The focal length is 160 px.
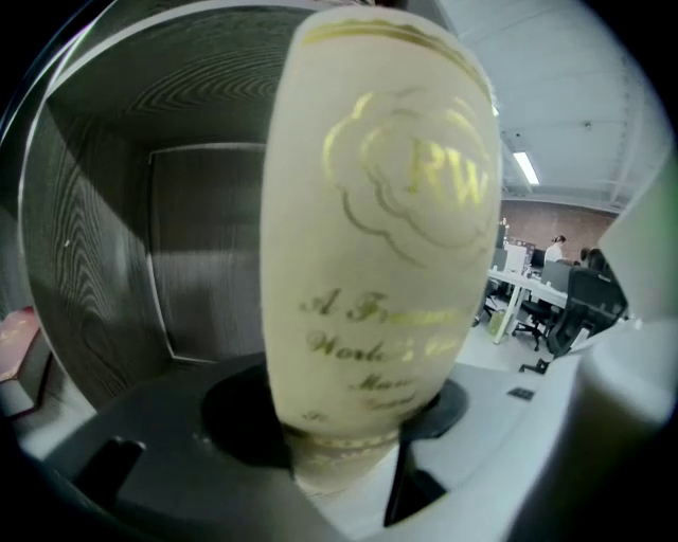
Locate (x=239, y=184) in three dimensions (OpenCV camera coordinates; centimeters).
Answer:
(-9.8, -8.6, 13.4)

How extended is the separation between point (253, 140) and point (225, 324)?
209 mm

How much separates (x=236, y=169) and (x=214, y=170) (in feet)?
0.080

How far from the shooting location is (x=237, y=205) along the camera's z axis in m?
0.139

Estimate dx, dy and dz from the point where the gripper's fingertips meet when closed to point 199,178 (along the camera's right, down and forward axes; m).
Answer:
(-0.148, -0.148, 0.008)

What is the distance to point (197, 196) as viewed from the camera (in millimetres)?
123

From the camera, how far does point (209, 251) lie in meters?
0.140

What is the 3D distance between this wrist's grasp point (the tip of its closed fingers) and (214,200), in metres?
0.182

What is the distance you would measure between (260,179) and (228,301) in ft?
0.448

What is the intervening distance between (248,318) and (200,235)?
106 mm

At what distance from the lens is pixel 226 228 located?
140 millimetres

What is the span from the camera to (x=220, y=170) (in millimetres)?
124

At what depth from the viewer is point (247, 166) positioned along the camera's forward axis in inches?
5.17

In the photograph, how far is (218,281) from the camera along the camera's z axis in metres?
0.151

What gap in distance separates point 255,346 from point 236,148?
231 millimetres

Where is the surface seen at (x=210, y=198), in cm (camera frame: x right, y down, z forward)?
(-12.8, -7.3, 12.8)

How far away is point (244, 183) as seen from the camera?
13.5 centimetres

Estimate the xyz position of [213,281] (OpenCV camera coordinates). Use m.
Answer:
(-0.135, 0.011, 0.149)

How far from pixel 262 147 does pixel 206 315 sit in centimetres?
19.9

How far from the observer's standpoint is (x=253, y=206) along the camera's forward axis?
0.474ft
